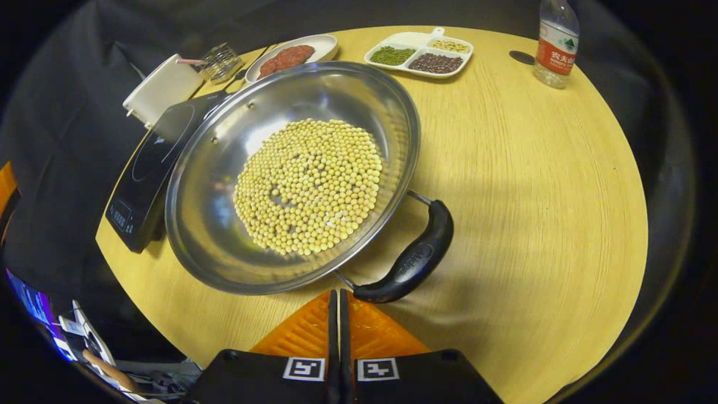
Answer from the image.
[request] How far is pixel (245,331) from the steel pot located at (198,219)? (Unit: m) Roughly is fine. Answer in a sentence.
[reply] My estimate is 0.15 m.
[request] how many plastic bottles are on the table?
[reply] just one
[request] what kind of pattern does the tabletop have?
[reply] it has a light wood grain pattern.
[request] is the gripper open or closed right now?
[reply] it's closed
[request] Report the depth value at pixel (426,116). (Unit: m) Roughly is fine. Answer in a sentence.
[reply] It's about 0.25 m away.
